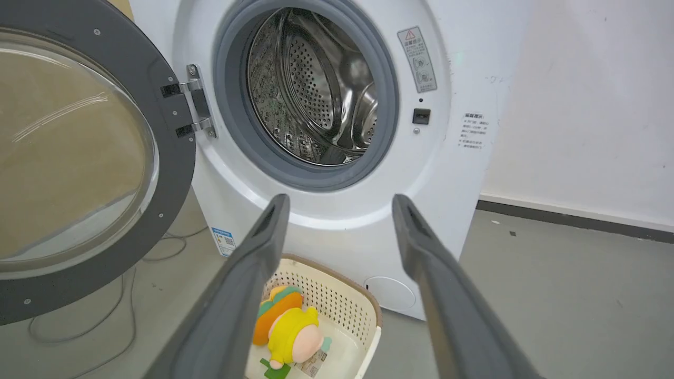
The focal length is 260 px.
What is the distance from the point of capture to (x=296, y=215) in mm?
562

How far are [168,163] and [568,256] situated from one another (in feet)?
3.504

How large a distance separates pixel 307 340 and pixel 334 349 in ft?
0.290

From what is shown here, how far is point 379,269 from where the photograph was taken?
0.534 m

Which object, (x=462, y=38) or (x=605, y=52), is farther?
(x=605, y=52)

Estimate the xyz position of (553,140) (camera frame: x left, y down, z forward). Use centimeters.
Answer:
(-63.6, -13.7, 73.5)

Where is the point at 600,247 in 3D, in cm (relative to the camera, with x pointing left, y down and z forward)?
(-82.0, 18.6, 76.1)

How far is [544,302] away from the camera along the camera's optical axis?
2.050ft

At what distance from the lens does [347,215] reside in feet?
1.676

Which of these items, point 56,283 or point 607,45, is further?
point 607,45

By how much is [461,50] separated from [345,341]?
580 millimetres

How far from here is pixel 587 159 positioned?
72.6 cm

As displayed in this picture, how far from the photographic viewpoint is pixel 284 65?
2.485 feet

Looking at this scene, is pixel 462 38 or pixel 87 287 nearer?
pixel 462 38

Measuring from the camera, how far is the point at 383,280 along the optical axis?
54.7 cm

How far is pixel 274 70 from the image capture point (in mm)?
741

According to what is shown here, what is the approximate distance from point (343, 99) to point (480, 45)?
1.731ft

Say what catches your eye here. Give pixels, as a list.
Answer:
- cable (132, 306)
